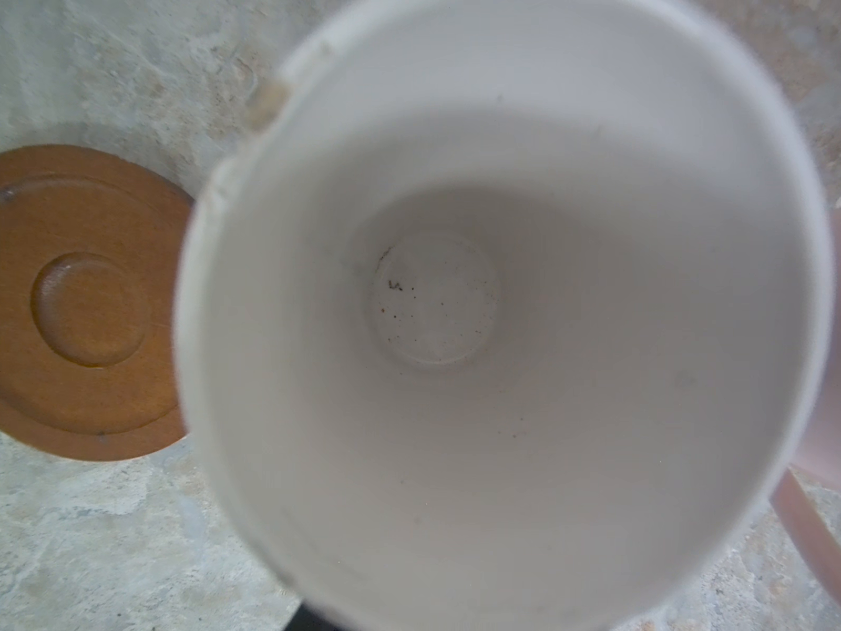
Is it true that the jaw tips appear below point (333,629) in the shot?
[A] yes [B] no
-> [B]
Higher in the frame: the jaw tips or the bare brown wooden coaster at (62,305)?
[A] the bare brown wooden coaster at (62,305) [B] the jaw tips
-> [A]
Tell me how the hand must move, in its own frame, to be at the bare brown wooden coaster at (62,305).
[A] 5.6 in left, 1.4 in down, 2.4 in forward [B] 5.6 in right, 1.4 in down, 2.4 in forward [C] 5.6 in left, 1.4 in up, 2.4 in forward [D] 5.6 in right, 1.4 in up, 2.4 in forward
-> [C]
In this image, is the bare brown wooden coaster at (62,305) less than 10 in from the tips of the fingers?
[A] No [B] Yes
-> [B]
